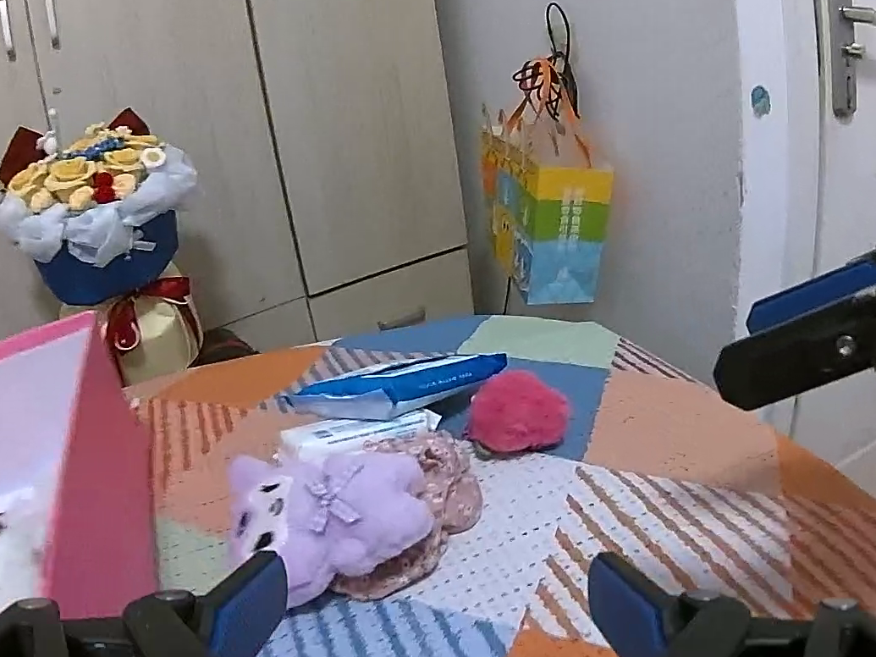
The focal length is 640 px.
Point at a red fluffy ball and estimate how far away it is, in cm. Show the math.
Position in the image: (520, 410)
Edges: (469, 405), (567, 427)
Size in the image = √((567 − 469)² + (427 − 405)²) = 100 px
Physical size ≈ 5.8 cm
Depth = focal length × physical size ÷ size in the image = 640 × 5.8 ÷ 100 = 37.1 cm
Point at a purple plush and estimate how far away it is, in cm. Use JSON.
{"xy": [333, 511], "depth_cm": 26.4}
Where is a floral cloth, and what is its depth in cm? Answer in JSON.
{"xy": [443, 486], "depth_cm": 30.3}
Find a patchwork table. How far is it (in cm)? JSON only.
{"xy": [680, 503], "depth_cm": 31.3}
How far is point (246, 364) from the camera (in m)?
0.547
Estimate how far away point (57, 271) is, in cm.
64.6
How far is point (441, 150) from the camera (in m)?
1.109
